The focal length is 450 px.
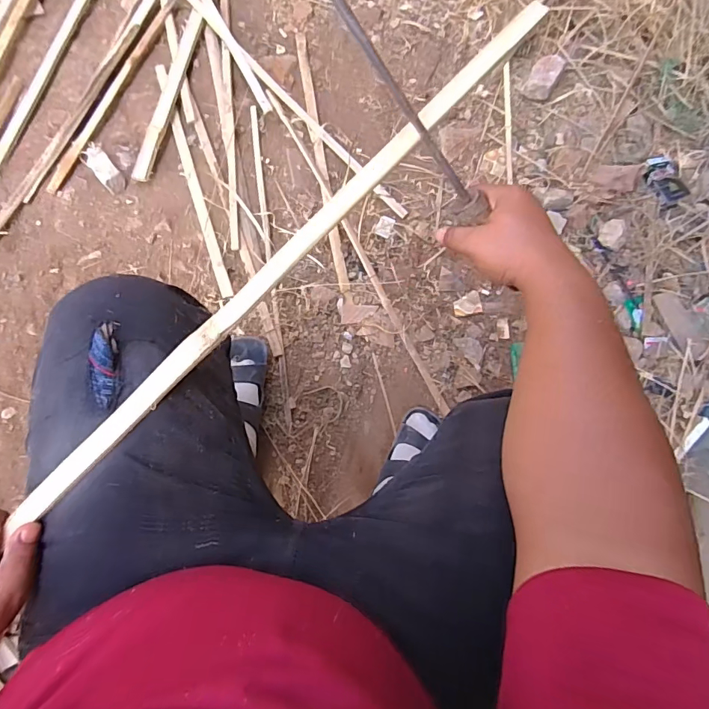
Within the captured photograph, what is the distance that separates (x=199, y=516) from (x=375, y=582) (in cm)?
16.6

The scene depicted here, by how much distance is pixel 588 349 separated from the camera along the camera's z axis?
336 millimetres

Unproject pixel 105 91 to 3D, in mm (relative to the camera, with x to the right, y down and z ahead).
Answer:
(-551, -582, 970)

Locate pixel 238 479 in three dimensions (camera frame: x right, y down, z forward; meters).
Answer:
(-0.114, 0.121, 0.434)

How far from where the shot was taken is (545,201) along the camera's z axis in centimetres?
97.9

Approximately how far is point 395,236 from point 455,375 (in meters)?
0.319

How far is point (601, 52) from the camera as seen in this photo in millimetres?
1096

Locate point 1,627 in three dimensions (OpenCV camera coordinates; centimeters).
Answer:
(-28.7, 22.2, 35.6)

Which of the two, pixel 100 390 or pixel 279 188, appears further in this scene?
pixel 279 188

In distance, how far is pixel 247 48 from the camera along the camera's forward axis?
101.7cm

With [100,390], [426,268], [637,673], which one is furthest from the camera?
[426,268]

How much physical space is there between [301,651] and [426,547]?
14.2 centimetres

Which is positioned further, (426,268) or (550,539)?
(426,268)

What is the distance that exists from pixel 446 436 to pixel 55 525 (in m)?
0.351

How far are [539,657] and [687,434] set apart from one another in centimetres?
77.5

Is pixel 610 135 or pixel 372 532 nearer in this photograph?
pixel 372 532

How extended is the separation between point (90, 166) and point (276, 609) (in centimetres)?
93.4

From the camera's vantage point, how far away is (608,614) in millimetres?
251

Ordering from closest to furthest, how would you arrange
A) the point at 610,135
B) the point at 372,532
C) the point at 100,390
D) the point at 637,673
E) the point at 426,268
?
the point at 637,673 → the point at 100,390 → the point at 372,532 → the point at 426,268 → the point at 610,135

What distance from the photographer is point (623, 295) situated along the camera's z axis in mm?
927

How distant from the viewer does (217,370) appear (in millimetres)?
439

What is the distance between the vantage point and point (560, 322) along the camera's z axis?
0.348m

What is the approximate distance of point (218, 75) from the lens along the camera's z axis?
0.988 meters
